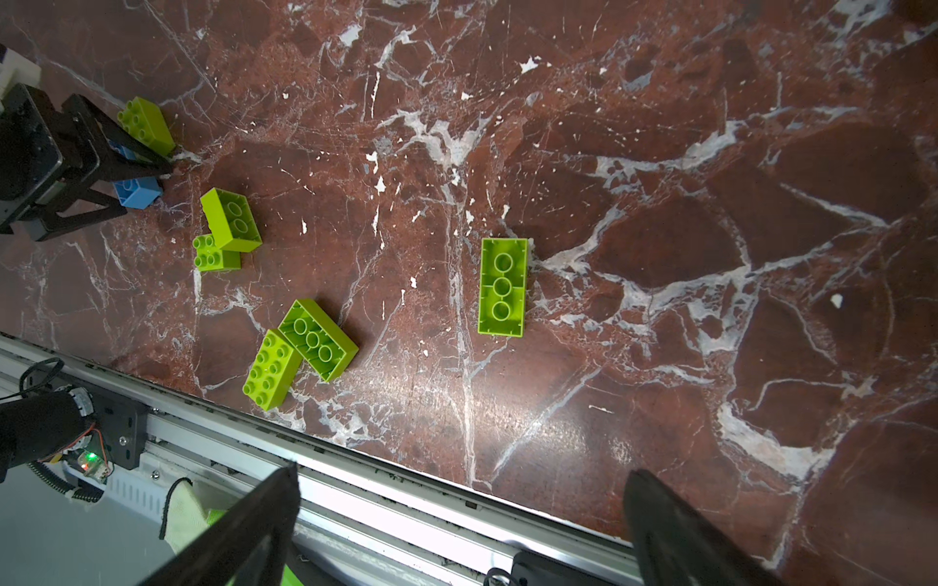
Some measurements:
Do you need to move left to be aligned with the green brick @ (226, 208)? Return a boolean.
true
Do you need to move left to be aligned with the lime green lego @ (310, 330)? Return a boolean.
true
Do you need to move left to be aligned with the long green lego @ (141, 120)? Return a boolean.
true
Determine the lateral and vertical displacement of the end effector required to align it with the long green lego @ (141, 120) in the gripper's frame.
The sideways and vertical offset from the gripper's axis to the long green lego @ (141, 120) is 306 mm to the left and 85 mm up.
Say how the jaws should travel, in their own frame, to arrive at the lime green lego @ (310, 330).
Go 121 mm to the left, 65 mm down and 180 mm forward.
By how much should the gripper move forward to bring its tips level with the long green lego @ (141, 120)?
Close to 306 mm.
